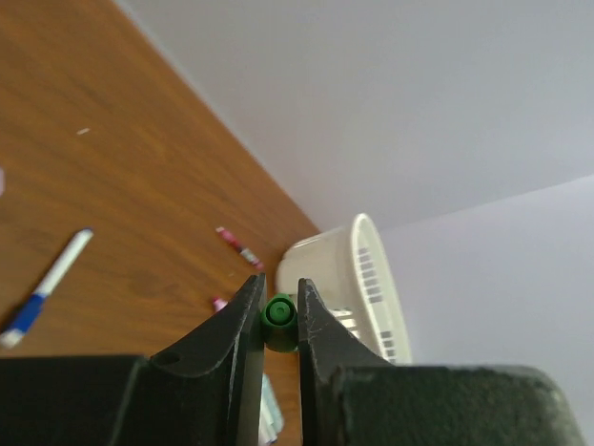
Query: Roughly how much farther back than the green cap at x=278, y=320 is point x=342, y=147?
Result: 0.604 metres.
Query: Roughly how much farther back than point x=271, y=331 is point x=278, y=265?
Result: 0.573 metres.
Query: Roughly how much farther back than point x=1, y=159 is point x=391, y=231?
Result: 0.742 metres.
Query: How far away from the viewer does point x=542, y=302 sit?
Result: 0.790 metres.
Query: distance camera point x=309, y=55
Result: 0.549 metres.
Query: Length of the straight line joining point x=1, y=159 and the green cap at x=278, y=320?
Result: 0.280 metres.
